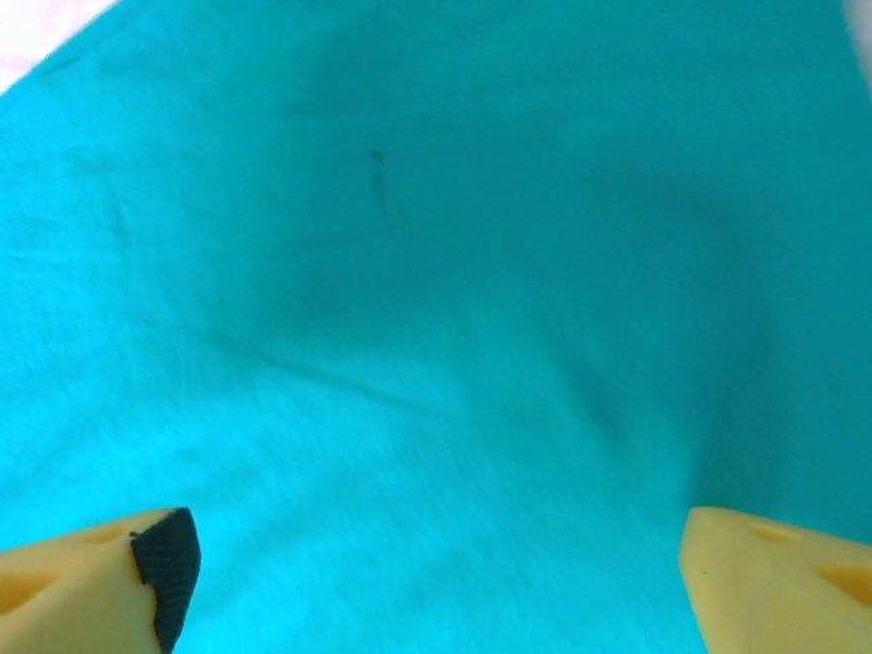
How far apart are the jaw tips and the teal cloth seen at <443, 293>? 1.9 in
